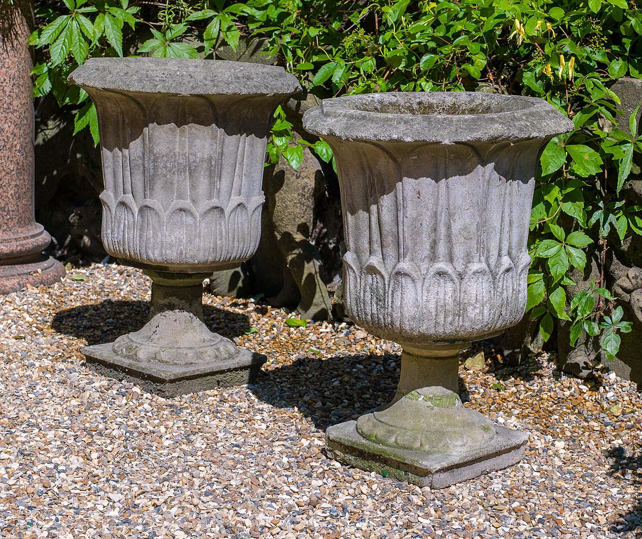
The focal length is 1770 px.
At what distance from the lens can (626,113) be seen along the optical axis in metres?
7.73

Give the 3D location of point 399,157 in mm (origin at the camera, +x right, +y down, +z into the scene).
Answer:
(249, -357, 5609)

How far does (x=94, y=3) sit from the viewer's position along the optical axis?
9.87 metres

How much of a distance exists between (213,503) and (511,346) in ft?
9.99

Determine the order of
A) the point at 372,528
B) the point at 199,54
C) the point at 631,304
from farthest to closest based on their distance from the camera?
the point at 199,54, the point at 631,304, the point at 372,528

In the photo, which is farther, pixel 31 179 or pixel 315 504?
pixel 31 179

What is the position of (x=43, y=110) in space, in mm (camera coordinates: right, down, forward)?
(-1845, -1057, 11747)

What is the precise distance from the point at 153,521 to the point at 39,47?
235 inches

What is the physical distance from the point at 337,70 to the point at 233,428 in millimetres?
2390

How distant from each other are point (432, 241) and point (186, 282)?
2.44 meters

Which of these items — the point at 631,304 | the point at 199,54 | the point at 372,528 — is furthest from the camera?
the point at 199,54

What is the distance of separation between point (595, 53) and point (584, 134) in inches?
15.9

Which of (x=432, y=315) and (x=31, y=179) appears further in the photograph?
(x=31, y=179)

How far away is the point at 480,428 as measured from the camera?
20.9 ft

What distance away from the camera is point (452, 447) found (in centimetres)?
611

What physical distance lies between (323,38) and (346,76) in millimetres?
600

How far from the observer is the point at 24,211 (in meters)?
10.7

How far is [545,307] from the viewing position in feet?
25.6

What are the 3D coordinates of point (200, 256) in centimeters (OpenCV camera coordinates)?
(-51, -6, 756)

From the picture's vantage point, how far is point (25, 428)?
6.77 meters

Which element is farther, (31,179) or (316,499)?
(31,179)

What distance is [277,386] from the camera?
26.2ft

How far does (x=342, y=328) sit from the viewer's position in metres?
9.59
